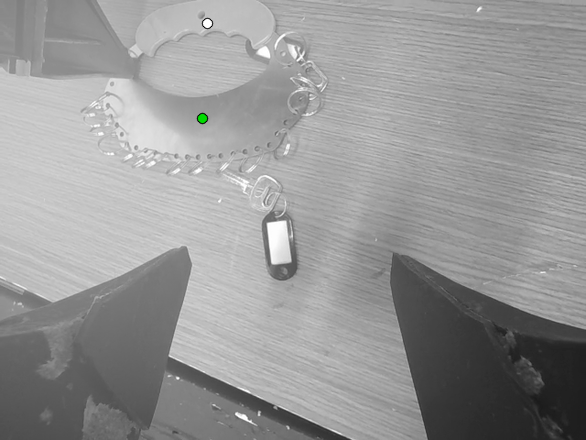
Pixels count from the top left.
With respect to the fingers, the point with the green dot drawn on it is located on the left.
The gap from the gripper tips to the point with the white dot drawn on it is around 21.1 cm.
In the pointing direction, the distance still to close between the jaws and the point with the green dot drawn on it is 14.9 cm.
